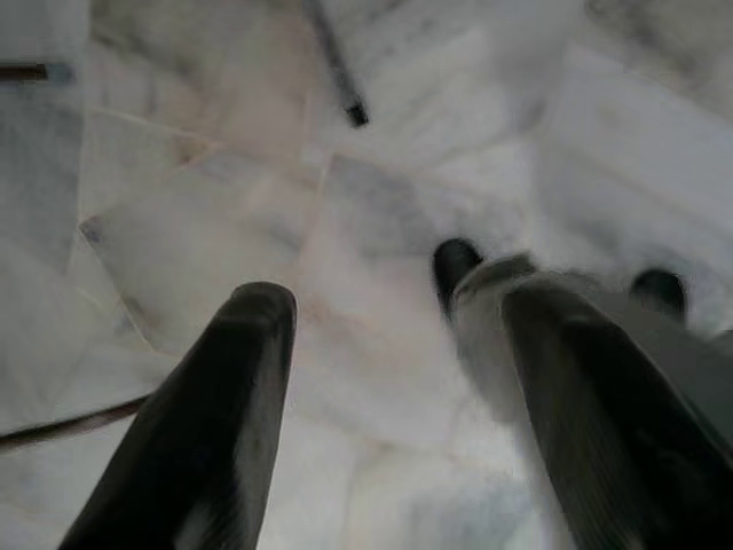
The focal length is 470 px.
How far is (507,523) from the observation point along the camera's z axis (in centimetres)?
65.8

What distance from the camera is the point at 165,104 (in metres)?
0.64

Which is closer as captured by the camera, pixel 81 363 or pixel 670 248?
pixel 670 248

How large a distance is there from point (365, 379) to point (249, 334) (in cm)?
59.5

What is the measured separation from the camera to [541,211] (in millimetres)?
609

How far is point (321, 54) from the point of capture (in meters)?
0.61

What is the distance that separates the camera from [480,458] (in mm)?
651

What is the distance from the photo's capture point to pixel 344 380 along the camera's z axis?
2.157 feet

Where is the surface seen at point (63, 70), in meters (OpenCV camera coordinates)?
(-0.433, -0.291, 0.648)

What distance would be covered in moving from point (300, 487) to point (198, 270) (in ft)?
1.13

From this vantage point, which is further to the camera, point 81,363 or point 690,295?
point 81,363

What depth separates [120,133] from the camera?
64.9cm

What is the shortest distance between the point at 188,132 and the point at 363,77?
0.823 ft

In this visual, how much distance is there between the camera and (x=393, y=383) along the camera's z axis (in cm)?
65.1

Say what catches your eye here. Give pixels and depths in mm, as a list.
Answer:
- floor (344, 195): 629 mm

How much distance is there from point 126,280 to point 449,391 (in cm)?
48.7

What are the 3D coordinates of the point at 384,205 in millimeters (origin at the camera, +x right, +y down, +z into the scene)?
(16, -96, 626)

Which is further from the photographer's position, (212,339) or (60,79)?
(60,79)
